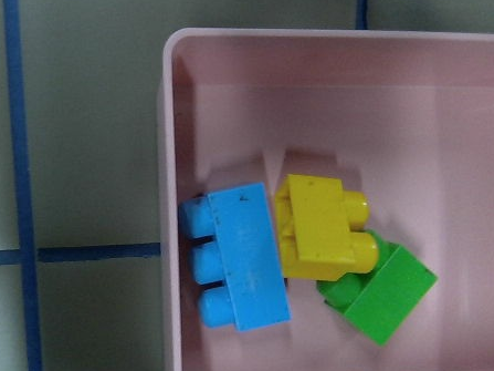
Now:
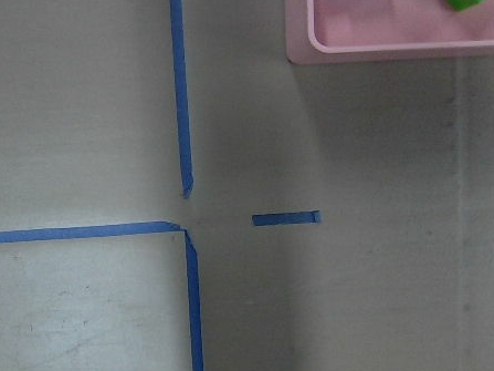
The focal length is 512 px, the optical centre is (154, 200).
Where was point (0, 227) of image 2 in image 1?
out of view
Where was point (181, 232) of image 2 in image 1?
out of view
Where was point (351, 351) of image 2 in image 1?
out of view
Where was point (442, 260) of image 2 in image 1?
out of view
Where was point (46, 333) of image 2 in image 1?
out of view
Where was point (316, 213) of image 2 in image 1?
out of view
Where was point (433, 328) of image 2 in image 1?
out of view
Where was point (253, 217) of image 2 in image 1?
out of view
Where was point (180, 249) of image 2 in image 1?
out of view
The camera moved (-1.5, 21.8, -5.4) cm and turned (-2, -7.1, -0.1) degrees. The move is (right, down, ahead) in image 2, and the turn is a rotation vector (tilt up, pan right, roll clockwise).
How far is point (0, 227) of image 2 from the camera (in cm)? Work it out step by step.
Same point in image 1: out of view, so can't triangulate
Estimated depth ≈ 46.3 cm
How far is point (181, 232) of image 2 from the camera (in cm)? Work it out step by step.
Same point in image 1: out of view, so can't triangulate
Estimated depth ≈ 45.9 cm
